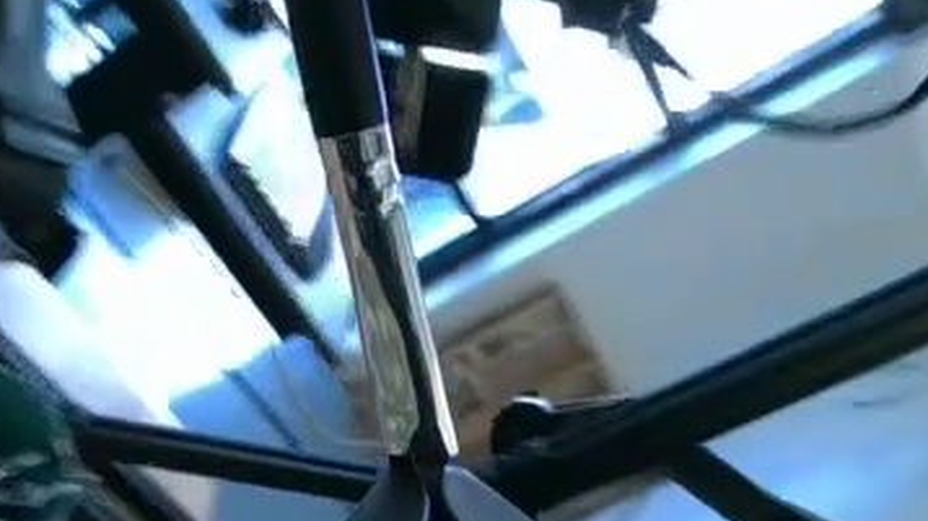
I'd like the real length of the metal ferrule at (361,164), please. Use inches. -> 1.6 inches
